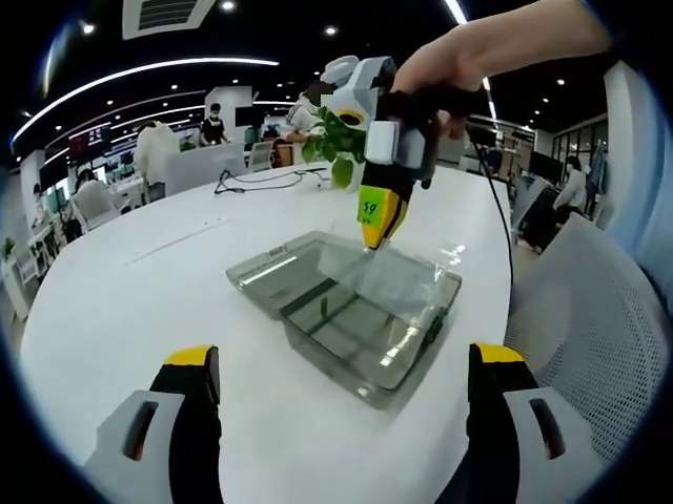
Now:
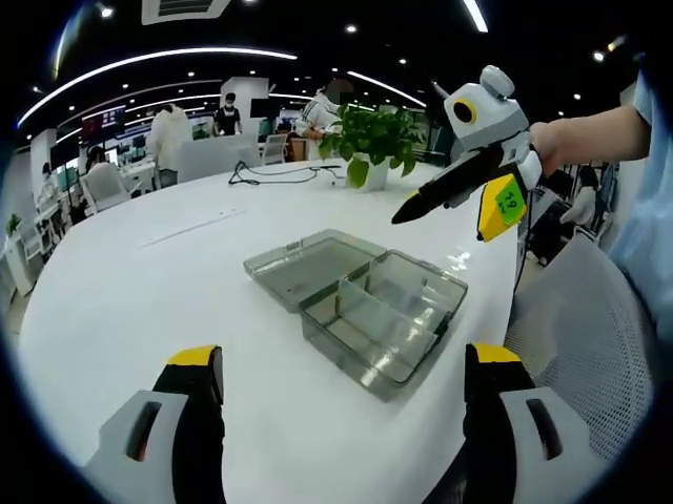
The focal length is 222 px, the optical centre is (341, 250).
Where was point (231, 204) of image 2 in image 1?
[217, 213]
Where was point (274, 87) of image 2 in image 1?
[258, 95]
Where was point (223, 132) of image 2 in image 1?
[210, 143]
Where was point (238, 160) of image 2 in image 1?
[223, 169]
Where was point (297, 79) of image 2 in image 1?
[280, 85]
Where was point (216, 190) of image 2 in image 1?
[202, 201]
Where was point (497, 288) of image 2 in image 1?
[494, 279]
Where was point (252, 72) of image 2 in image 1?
[235, 81]
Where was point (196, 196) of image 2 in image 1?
[182, 208]
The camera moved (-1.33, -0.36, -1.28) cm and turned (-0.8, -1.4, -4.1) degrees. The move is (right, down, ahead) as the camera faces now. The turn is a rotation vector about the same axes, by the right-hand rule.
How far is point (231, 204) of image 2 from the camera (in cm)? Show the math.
Same point in image 1: (217, 213)
Lens distortion: too large to triangulate
Depth by eye ≈ 54.5 cm
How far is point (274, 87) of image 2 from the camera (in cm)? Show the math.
Same point in image 1: (258, 95)
Lens distortion: too large to triangulate
Depth by eye ≈ 422.1 cm
